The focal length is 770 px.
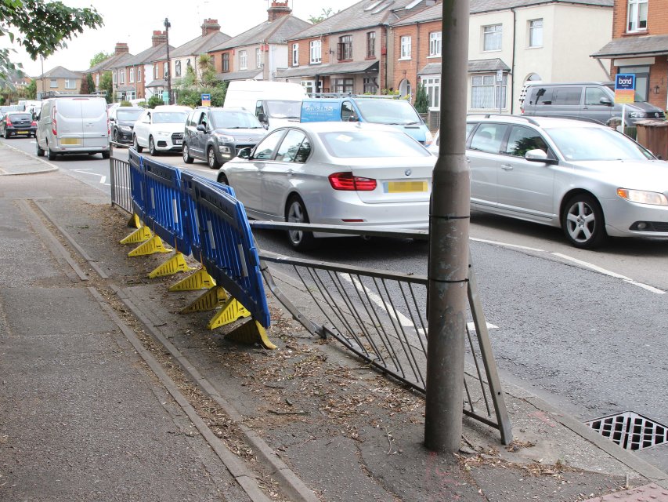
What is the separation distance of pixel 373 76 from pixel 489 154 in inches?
1880

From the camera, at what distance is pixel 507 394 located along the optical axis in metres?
4.98

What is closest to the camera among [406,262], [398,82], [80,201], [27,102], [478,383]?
[478,383]

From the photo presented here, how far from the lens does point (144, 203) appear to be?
9.51 meters

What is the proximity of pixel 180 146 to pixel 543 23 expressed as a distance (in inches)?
981

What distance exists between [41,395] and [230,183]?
22.2 feet

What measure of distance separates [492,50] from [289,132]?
40570mm

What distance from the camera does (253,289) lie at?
17.9ft

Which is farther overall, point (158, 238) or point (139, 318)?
point (158, 238)

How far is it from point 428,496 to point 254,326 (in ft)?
8.02

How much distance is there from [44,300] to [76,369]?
2094mm

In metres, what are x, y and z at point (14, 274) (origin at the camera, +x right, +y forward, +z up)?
(-3.45, 8.23, -0.26)

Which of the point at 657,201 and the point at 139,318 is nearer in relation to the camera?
the point at 139,318

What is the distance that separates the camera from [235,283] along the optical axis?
5.87 meters

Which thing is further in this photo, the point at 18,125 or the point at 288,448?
the point at 18,125

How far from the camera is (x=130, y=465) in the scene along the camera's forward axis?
13.0ft

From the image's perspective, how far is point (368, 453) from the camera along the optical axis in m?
4.13

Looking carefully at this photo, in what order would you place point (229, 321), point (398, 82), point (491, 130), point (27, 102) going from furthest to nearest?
point (27, 102) → point (398, 82) → point (491, 130) → point (229, 321)

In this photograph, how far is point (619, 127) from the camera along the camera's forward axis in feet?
84.9

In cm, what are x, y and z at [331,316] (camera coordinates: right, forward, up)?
(-2, 690, -59)

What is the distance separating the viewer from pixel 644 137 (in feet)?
76.9

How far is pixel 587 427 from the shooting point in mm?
4501

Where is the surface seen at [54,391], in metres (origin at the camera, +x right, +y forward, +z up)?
(-1.82, 4.97, -0.91)
